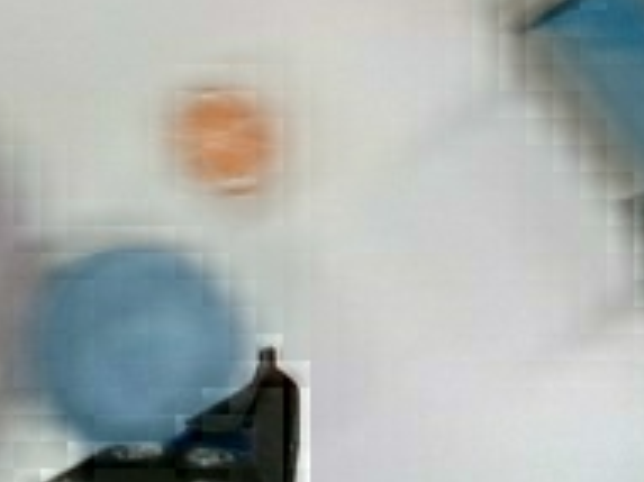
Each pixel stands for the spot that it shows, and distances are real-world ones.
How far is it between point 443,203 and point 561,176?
60 millimetres

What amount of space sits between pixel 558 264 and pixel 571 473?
0.344ft

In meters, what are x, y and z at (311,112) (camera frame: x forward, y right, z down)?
(0.516, -0.005, -0.064)

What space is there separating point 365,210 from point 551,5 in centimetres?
13.5

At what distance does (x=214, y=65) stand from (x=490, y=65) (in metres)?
0.138

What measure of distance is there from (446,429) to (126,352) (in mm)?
164

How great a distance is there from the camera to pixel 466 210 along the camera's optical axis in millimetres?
516

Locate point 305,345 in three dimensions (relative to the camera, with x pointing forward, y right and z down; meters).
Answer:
(0.523, -0.008, 0.052)

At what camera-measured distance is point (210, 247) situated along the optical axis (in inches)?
20.48

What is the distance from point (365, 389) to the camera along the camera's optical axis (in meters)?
0.523

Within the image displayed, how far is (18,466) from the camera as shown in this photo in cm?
52.7

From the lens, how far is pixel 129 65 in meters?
0.518

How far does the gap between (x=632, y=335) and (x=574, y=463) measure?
7.0 centimetres

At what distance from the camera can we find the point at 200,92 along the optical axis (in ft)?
1.701

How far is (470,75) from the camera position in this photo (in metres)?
0.514

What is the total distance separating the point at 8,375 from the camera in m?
0.526

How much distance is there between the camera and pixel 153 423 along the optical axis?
51.2 cm

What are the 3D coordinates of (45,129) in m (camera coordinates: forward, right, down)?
(0.520, -0.138, -0.056)
